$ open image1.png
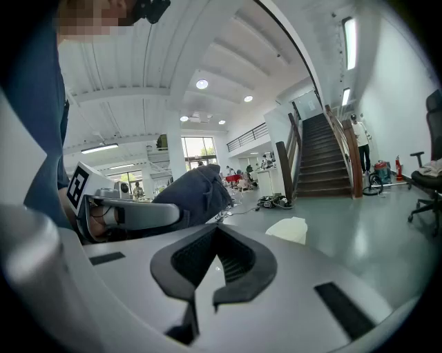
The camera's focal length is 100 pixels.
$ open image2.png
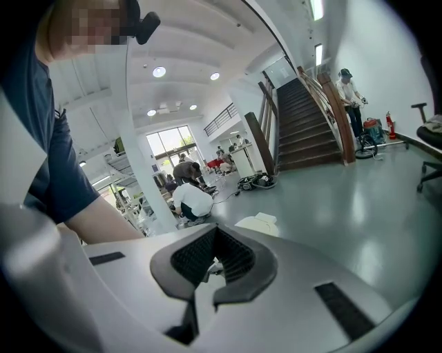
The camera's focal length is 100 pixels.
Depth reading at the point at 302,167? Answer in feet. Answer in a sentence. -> It's 5.3 ft away.
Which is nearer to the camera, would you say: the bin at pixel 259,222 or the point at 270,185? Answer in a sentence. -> The bin at pixel 259,222 is the nearer one.
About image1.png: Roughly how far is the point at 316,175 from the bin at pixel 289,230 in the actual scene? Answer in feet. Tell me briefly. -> Around 7.3 ft, point to point.
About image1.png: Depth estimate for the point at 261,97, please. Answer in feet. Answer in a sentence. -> The point at 261,97 sits about 19.2 ft away.
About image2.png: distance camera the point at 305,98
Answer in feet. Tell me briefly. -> Roughly 7.2 ft.
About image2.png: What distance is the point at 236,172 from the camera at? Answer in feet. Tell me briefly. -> Looks like 12.3 ft.
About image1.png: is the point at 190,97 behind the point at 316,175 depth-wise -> yes
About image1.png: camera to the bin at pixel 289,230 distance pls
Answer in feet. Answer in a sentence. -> It's 2.0 ft away.
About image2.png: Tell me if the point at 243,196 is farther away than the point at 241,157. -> no
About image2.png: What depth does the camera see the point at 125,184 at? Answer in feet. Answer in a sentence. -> The point at 125,184 sits about 6.4 ft away.
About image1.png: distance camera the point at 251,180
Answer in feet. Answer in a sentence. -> Its depth is about 14.7 ft.
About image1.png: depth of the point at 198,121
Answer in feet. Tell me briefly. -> Somewhere near 22.8 ft.
